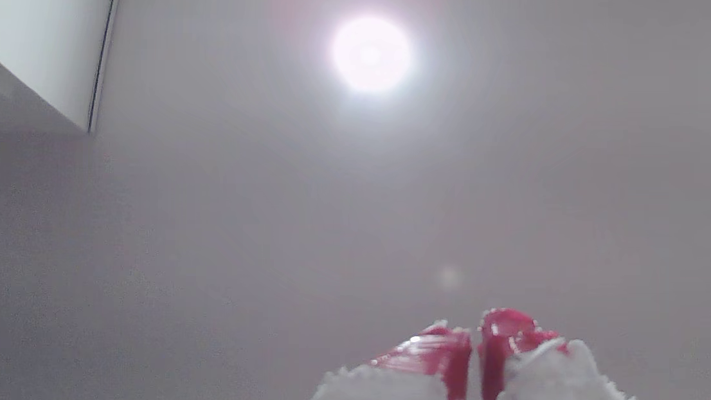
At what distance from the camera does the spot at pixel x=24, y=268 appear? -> About 94.5 cm from the camera.
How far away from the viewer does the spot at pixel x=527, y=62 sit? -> That's 95.3 cm.
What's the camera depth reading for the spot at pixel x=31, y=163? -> The camera is 97.0 cm from the spot at pixel x=31, y=163.
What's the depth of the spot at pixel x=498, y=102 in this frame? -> The spot at pixel x=498, y=102 sits about 94.5 cm away.
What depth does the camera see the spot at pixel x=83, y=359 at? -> About 92.0 cm.
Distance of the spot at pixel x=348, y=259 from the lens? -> That's 92.3 cm.
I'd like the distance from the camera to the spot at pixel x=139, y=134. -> Roughly 96.6 cm.
